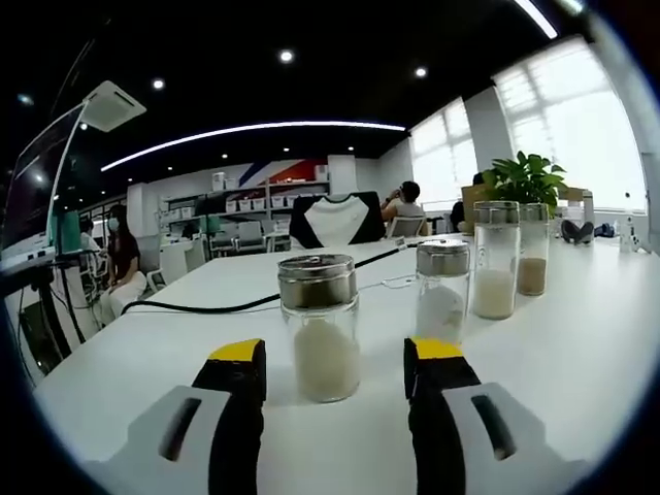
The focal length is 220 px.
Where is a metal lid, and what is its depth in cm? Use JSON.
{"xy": [315, 283], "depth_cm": 10.3}
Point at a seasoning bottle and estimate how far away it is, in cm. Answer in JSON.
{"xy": [443, 260], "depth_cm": 13.9}
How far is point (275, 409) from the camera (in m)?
0.102
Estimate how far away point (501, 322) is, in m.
0.165
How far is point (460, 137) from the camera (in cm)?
253.5
